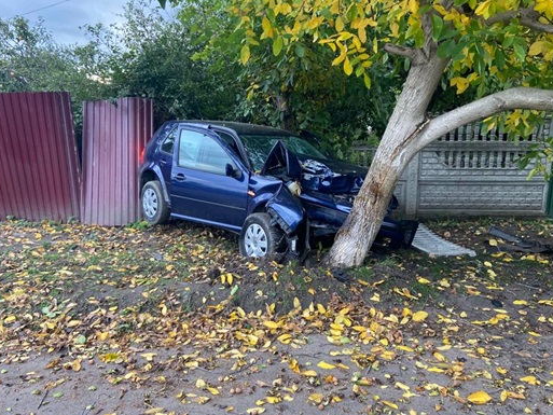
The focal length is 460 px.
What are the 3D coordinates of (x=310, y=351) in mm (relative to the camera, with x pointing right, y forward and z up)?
(259, 3450, -1084)

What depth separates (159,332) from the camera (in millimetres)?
3718

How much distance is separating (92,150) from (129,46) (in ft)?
7.44

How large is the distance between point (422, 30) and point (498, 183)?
17.6ft

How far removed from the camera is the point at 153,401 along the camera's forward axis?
279cm

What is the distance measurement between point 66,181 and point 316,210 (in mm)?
4602

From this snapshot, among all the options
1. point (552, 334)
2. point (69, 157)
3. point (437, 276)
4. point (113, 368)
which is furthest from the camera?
point (69, 157)

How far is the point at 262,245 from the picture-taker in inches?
198

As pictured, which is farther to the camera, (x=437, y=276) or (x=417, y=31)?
(x=437, y=276)

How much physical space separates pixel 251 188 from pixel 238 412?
3047 millimetres

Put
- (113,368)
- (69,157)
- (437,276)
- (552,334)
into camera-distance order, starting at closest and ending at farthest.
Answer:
(113,368) < (552,334) < (437,276) < (69,157)

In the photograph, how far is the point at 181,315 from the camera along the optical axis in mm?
3986

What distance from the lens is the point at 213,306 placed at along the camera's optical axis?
4.08 meters

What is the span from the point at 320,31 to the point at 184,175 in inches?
111

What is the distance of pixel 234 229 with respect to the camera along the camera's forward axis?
18.8 feet

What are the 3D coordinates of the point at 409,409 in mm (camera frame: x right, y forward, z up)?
(796, 2750, -1209)

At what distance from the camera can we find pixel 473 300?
169 inches

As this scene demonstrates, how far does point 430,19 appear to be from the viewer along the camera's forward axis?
389 centimetres

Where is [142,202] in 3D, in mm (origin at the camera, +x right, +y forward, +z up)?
(-2033, 7027, 82)

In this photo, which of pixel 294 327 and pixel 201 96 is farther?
pixel 201 96

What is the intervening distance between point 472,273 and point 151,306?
3.38 meters

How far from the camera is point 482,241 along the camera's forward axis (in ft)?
21.5

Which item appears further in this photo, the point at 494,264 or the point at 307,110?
the point at 307,110
